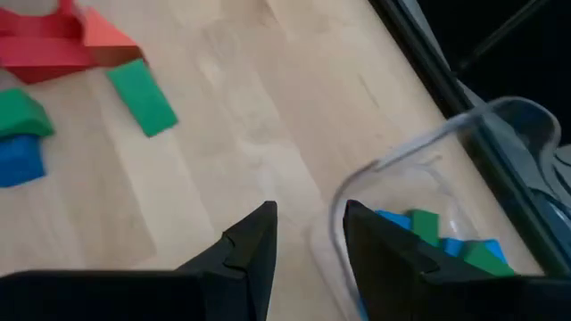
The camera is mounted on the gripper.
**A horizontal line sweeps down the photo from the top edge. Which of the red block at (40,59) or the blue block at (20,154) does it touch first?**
The red block

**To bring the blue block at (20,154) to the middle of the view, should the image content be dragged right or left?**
Right

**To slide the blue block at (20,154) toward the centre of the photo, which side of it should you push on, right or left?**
Left

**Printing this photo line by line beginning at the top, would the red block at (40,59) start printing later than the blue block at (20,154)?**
No

